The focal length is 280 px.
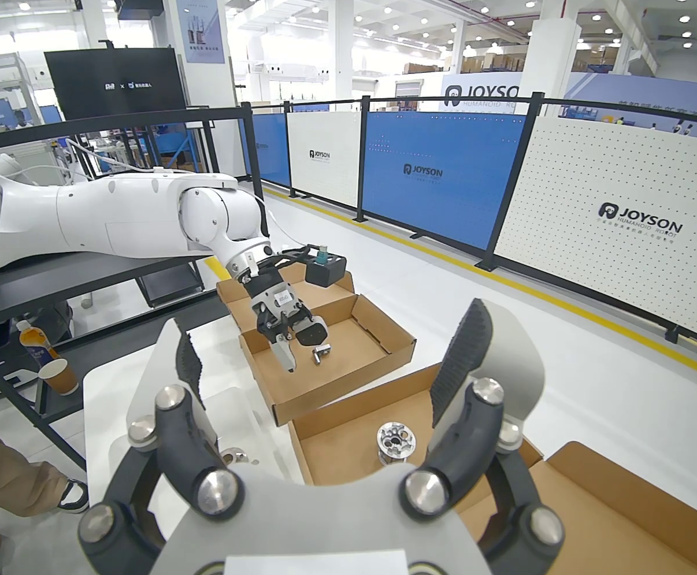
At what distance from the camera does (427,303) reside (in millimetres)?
1504

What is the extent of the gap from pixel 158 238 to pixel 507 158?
5.630 ft

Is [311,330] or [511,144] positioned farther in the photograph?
[511,144]

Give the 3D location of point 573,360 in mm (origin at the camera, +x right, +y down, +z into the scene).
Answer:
(921, 304, 1170)

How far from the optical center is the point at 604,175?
124.5 cm

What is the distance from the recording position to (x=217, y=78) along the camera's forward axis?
3.905m

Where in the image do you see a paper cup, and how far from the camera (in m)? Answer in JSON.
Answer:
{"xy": [60, 373], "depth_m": 0.565}

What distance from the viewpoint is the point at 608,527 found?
305 millimetres

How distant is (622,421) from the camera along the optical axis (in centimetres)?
94.0

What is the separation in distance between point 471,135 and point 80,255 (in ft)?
6.166

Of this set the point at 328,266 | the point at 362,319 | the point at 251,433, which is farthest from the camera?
the point at 362,319

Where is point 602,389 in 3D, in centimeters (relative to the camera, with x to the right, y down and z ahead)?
(95.0, 38.2, 105.0)

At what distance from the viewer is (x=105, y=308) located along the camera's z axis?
1.640 m

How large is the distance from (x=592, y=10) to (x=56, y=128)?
16.682 feet

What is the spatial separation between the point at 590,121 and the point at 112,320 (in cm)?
264.3

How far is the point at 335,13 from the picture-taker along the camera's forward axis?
12.975 ft

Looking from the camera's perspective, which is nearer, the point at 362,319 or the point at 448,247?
the point at 362,319

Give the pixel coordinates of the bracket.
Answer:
[320, 352]

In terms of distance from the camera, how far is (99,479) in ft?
1.292
